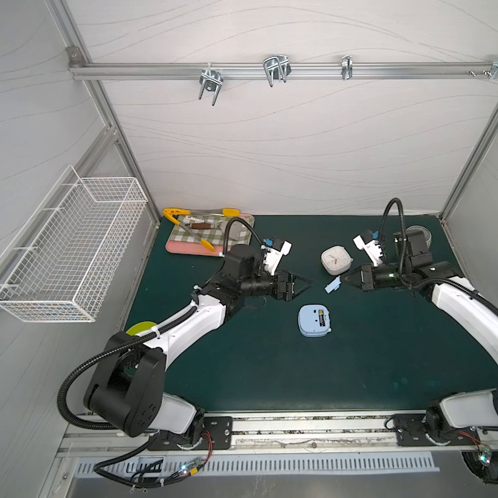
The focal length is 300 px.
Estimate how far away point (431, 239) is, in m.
1.08
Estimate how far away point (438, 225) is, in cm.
123.5
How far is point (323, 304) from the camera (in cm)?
95.6
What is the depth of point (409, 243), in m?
0.65
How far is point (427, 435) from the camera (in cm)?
73.9
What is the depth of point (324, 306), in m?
0.95
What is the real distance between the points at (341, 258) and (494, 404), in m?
0.64
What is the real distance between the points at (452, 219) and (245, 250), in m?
0.95
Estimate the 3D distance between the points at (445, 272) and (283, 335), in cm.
50.0
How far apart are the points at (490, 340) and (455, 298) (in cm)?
8.8
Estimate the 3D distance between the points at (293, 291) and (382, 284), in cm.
21.3
